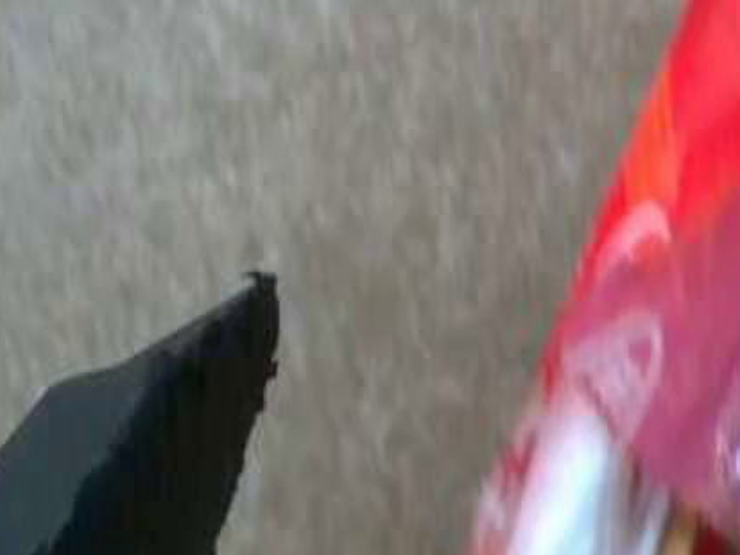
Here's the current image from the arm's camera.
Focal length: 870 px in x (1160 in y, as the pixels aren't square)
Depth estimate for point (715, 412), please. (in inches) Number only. 6.1
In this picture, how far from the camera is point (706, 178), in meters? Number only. 0.156
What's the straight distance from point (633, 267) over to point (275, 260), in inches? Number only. 5.3
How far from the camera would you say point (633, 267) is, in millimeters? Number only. 157
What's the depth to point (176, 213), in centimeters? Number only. 30.4
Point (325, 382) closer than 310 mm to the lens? Yes
